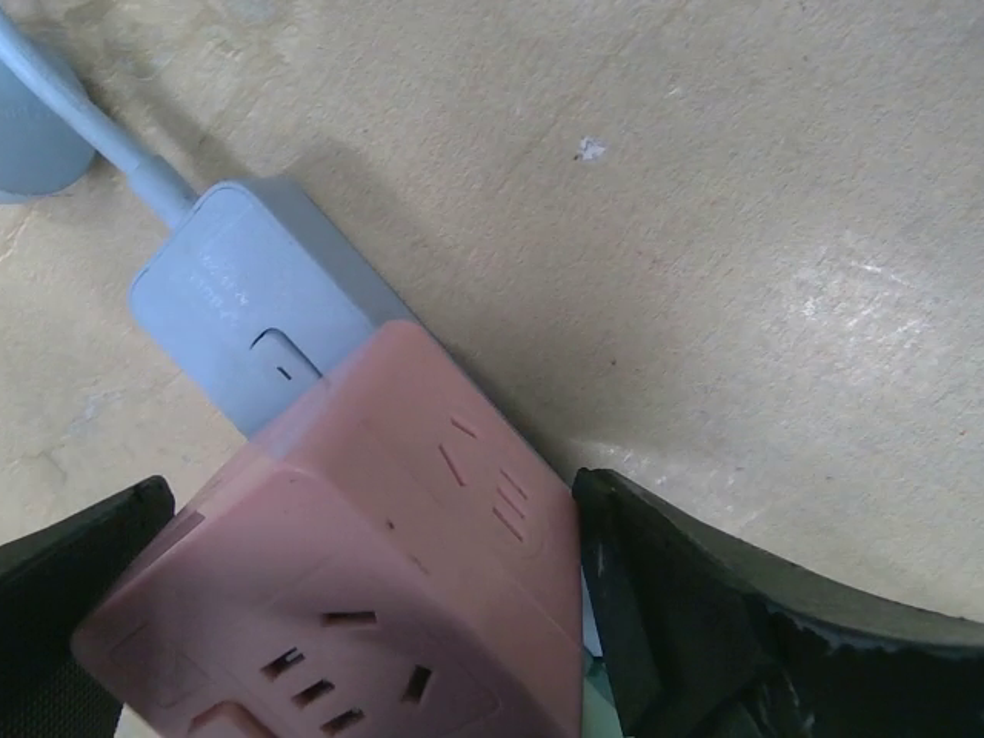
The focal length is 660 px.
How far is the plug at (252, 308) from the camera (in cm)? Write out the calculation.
Actual size ≈ 4.7 cm
Endpoints: (183, 372), (337, 231)
Apparent size = sqrt((337 - 183)^2 + (372 - 231)^2) = 209 px
Distance from the camera = focal length * actual size / apparent size = 660 * 4.7 / 209 = 14.8 cm
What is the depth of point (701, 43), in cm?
12.9
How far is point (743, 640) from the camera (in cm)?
7.7
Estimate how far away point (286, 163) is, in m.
0.16
